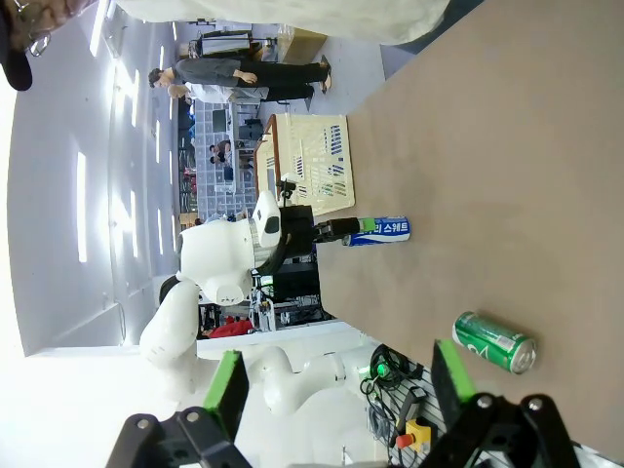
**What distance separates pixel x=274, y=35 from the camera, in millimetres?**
Pixel x=274, y=35 sits about 4204 millimetres away.

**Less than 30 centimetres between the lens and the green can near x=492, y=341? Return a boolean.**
False

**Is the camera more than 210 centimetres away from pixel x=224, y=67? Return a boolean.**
True

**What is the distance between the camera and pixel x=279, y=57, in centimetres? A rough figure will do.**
Its depth is about 380 centimetres.

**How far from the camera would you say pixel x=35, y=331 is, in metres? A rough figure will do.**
Around 1.80 metres.

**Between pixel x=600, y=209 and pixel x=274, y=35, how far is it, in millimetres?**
roughly 4857 millimetres

